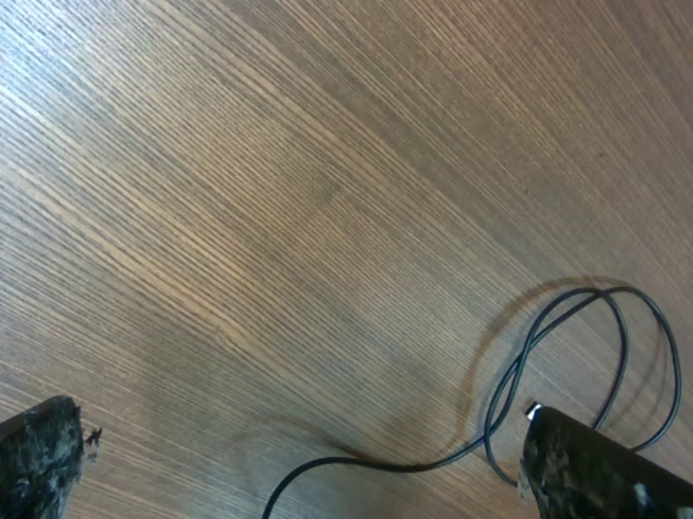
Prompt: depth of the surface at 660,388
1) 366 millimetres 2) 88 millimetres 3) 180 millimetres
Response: 1

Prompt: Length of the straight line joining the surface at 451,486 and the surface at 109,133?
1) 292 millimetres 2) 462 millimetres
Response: 1

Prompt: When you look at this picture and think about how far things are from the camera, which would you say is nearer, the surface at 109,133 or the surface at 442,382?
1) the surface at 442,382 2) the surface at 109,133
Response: 2

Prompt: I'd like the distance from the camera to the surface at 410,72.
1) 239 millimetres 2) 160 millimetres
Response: 1

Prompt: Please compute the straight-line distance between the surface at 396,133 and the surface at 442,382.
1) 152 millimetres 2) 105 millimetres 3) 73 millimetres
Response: 1

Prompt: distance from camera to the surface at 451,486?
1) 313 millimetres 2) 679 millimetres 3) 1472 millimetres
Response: 1

